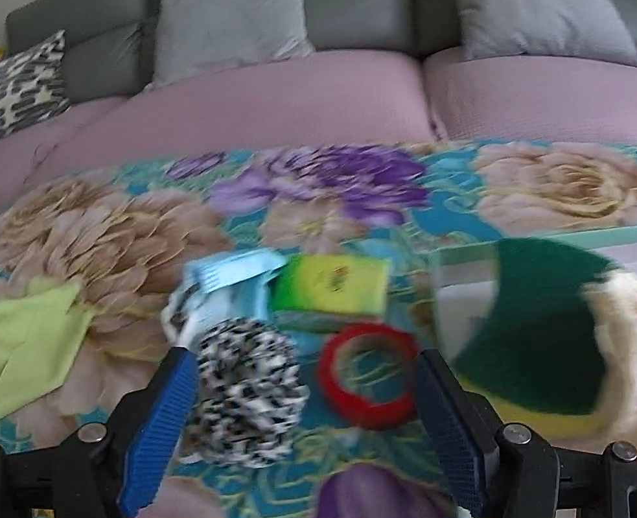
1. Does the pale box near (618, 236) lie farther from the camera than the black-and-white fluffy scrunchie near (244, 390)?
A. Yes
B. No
A. Yes
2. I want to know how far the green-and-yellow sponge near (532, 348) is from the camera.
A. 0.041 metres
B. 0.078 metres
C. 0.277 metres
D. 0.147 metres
D. 0.147 metres
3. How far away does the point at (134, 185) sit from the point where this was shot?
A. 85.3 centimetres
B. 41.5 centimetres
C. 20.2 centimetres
B. 41.5 centimetres
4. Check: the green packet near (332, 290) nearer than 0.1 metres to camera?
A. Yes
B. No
B. No
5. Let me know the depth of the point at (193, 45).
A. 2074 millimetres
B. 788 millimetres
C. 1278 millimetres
B. 788 millimetres
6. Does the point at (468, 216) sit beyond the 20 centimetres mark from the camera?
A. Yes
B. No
A. Yes
